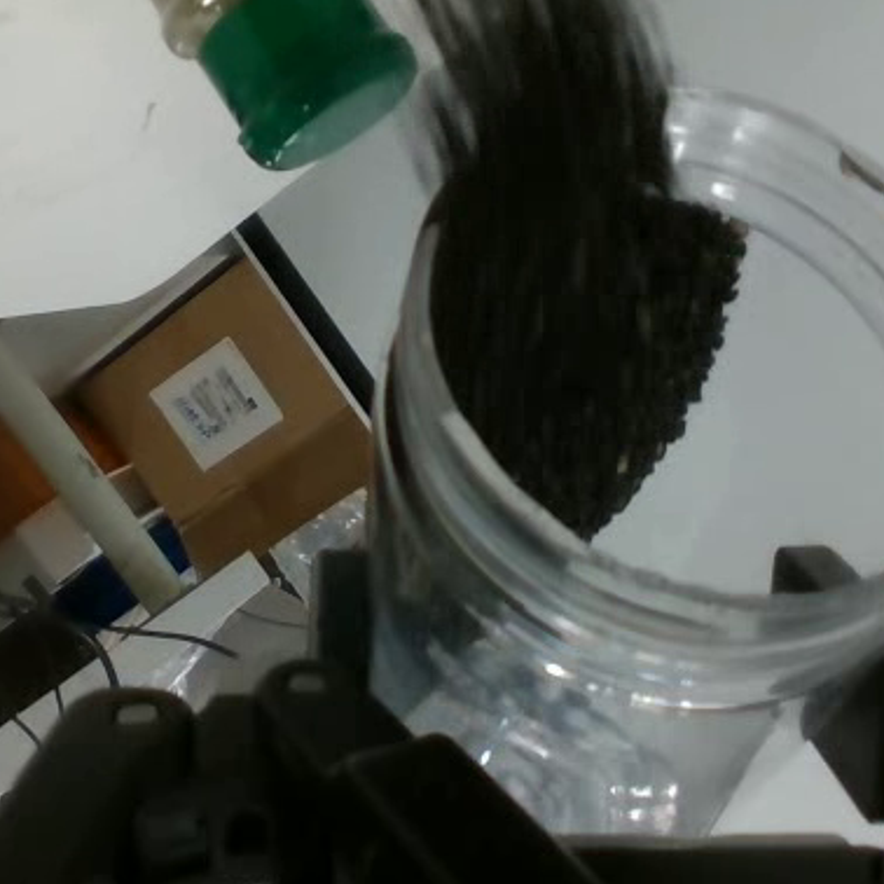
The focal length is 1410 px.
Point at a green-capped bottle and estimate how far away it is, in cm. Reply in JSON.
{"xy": [277, 22], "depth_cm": 24.8}
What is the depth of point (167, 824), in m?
0.133
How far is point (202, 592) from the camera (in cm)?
108.4
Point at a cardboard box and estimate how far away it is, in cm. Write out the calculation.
Pixel: (218, 410)
Edge pixels: (160, 320), (303, 523)
Apparent span = sqrt((303 - 160)**2 + (523 - 320)**2) = 248 px
Physical span ~ 24.3 cm
Depth = focal length * physical span / apparent span = 1410 * 24.3 / 248 = 138.2 cm
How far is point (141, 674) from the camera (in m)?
0.992
